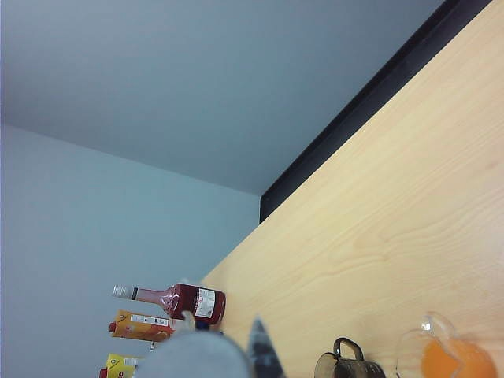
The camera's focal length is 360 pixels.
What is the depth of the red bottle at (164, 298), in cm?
91.0
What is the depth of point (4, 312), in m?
1.626
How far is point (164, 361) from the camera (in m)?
0.079
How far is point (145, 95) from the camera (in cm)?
188.3
